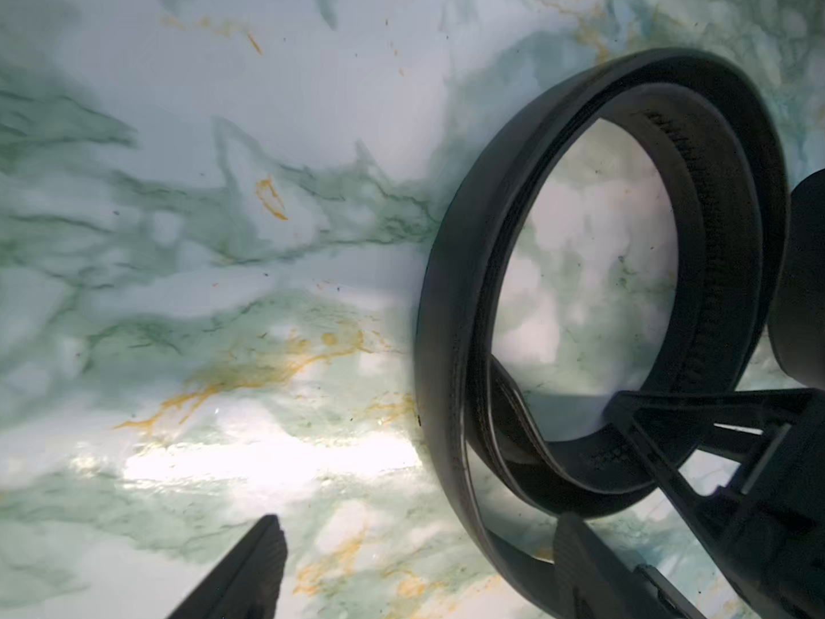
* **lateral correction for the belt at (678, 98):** right
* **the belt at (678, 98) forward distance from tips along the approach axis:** 0.094 m
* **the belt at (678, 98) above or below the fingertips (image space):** above
